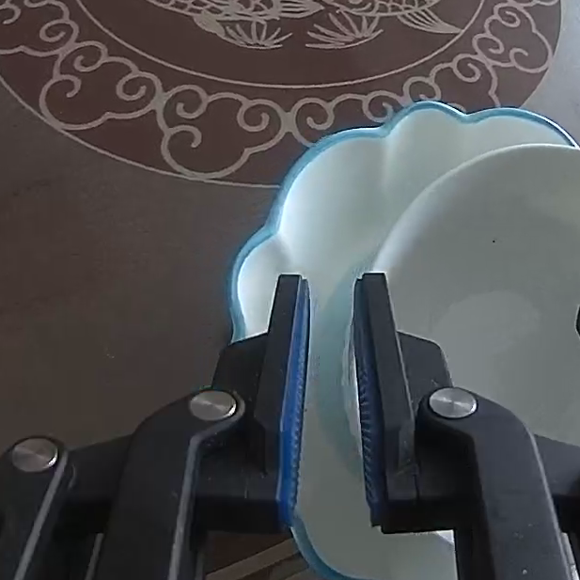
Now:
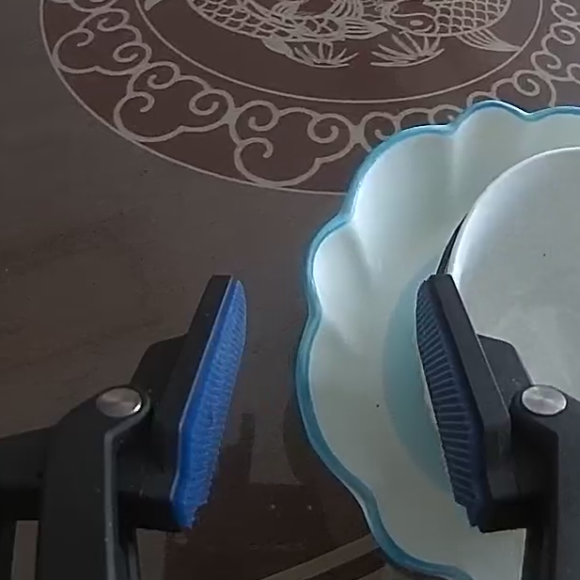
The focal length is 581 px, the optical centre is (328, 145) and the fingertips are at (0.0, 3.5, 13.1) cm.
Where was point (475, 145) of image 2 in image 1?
[409, 146]
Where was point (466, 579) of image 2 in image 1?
out of view
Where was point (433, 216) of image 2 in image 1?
[364, 218]
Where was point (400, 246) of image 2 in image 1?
[329, 251]
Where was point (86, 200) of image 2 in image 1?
[12, 193]
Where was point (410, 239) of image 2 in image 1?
[339, 242]
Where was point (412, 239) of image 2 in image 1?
[341, 242]
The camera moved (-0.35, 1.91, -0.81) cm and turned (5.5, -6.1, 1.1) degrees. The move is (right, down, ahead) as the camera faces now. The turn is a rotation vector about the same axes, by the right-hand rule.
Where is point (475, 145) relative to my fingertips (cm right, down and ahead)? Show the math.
Same point in image 1: (409, 146)
Lens distortion: small
Without the rotation = (409, 146) rotated by (-5.5, 6.1, -1.1) degrees = (474, 200)
Shift in y = 200 - 145 = 55 px
Pixels from centre = 200 - 145 = 55 px
Depth = (focal length * move down - pixels from centre * move ahead) / shift = (581 * 1.91 - 55 * (-0.81)) / 55 = (1109.71 - (-44.55)) / 55 = 1154.26 / 55 = 21.0 cm
Right of the camera = (x - centre x) * depth / focal length = (475 - 328) * 21.0 / 581 = 5.3 cm
Down from the camera = (y - centre y) * depth / focal length = (145 - 145) * 21.0 / 581 = 0.0 cm
From the fingertips = (right, down, depth) - fingertips = (5.3, 0.0, 21.0) - (0.0, 3.5, 13.1) = (5.3, -3.5, 7.9) cm
If I closed now, would that point be between the fingertips? no
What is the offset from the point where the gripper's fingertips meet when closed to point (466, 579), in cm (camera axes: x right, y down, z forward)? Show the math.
Same point in image 1: out of view, so can't triangulate
Depth ~ 11.3 cm
Right of the camera ~ 3.5 cm
Down from the camera ~ 10.9 cm
From the fingertips = (right, down, depth) - fingertips = (3.5, 10.9, 11.3) - (0.0, 3.5, 13.1) = (3.5, 7.4, -1.8) cm
If I closed now, would that point be between the fingertips? no
